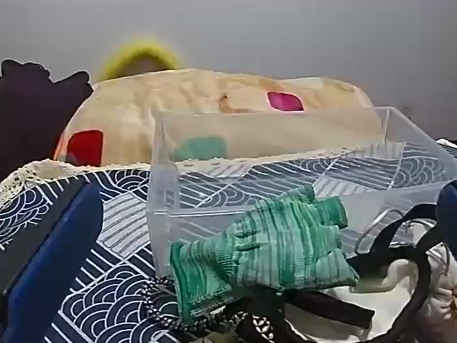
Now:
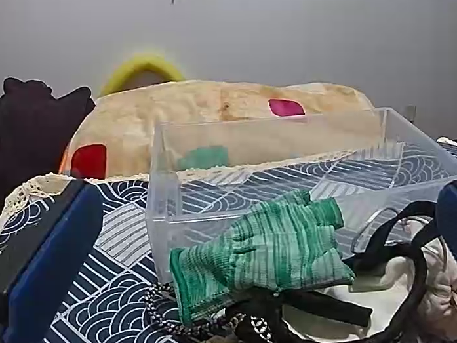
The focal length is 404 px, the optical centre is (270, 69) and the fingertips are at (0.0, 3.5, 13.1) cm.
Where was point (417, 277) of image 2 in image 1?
[421, 281]
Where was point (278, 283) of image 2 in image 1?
[281, 282]
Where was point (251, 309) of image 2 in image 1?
[253, 308]
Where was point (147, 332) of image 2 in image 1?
[143, 326]
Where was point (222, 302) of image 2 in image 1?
[223, 299]
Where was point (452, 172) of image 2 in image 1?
[452, 173]
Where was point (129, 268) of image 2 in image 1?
[126, 260]
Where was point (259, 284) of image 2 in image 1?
[262, 282]
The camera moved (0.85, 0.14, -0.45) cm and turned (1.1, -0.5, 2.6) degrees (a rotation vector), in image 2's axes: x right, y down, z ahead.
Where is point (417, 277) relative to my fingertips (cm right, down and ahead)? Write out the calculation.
In image 1: (421, 281)
Lens distortion: too large to triangulate
Depth ≈ 18.8 cm
Right of the camera ≈ 8.0 cm
Down from the camera ≈ 11.3 cm
From the fingertips = (right, down, depth) - fingertips = (8.0, 11.3, 18.8) - (0.0, 3.5, 13.1) = (8.0, 7.8, 5.7) cm
Between the fingers? no
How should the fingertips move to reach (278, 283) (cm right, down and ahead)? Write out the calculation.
In image 1: (281, 282)
Lens distortion: too large to triangulate
Depth ≈ 19.1 cm
Right of the camera ≈ 0.4 cm
Down from the camera ≈ 11.3 cm
From the fingertips = (right, down, depth) - fingertips = (0.4, 11.3, 19.1) - (0.0, 3.5, 13.1) = (0.4, 7.8, 6.0) cm
Between the fingers? no
